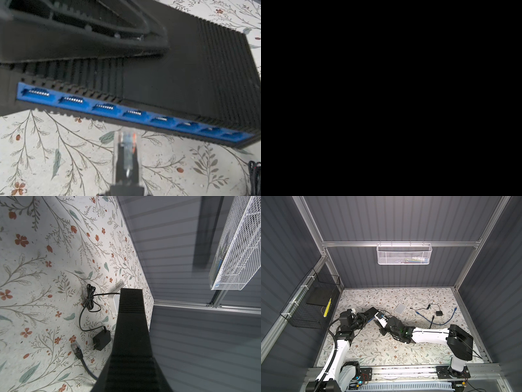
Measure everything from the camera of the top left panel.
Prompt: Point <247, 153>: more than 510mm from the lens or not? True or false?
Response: False.

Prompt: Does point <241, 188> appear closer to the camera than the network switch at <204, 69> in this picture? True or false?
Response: False.

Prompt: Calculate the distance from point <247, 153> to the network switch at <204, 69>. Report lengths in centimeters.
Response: 22.1cm

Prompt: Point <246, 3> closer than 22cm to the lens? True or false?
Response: False.

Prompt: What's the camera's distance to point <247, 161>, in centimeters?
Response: About 30.2cm.

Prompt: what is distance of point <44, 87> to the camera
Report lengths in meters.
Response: Somewhere near 0.090m.

